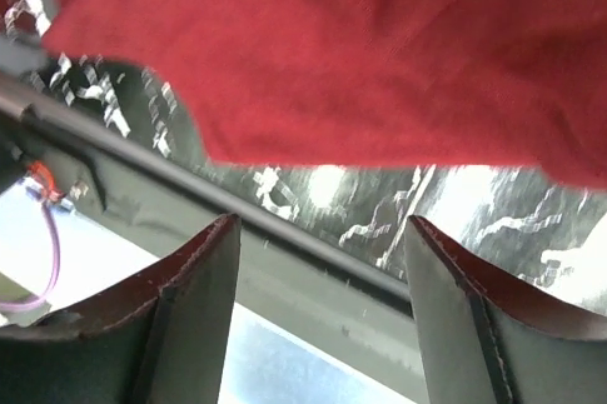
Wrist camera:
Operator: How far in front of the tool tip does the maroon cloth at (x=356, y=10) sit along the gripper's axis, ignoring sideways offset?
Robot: 0.074 m in the pointing direction.
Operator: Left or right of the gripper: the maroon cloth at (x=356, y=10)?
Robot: Right, judging by the image.
